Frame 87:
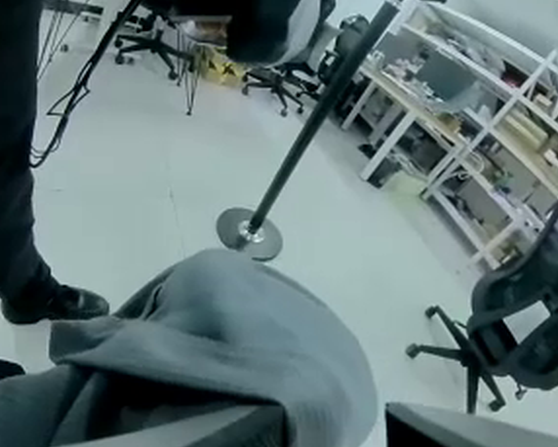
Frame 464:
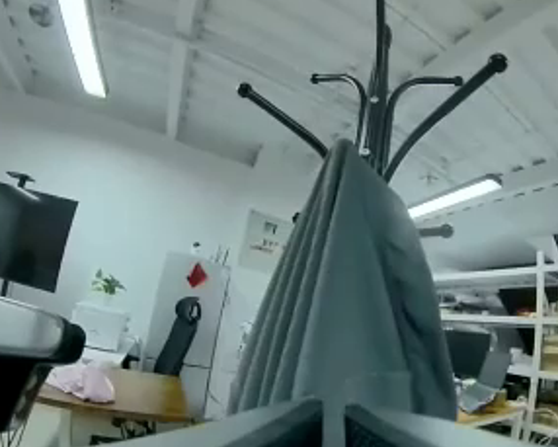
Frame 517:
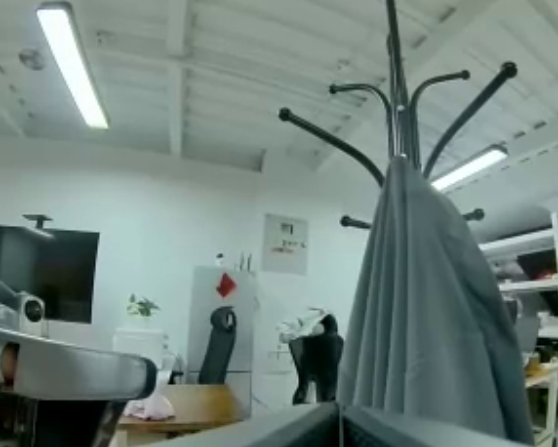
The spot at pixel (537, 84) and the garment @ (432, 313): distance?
About 8.4 feet.

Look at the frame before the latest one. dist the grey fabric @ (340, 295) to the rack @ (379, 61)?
About 1.3 feet.

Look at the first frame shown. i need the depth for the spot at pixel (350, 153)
About 8.9 feet.

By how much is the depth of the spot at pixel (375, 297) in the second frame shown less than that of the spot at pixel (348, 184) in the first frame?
6.4 feet.

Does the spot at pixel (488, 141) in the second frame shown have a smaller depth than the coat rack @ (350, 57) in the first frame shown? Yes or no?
No.

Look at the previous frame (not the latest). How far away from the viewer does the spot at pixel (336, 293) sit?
About 0.6 feet.

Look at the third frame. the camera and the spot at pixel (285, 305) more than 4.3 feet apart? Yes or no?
Yes.

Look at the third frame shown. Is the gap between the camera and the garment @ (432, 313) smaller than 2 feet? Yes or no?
Yes.

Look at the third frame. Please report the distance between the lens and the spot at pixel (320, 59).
About 6.4 feet.

